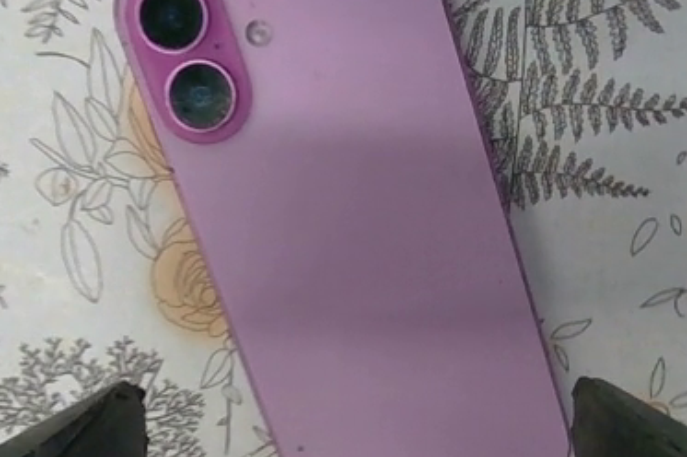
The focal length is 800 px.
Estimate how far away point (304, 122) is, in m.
0.181
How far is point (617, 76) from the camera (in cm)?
18.5
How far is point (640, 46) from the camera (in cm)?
18.3
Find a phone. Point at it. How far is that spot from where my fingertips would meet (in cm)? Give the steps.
Where the fingertips would meet: pixel (357, 396), depth ≈ 14.9 cm
Phone: pixel (280, 21), depth ≈ 17.5 cm
Forward = object depth - fingertip depth = 17.5 - 14.9 = 2.6 cm
Right of the fingertips ≈ -1.7 cm
Down from the fingertips ≈ -7.9 cm
Straight-line distance = √(forward² + right² + down²) = √(2.6² + (-1.7)² + (-7.9)²) = 8.5 cm
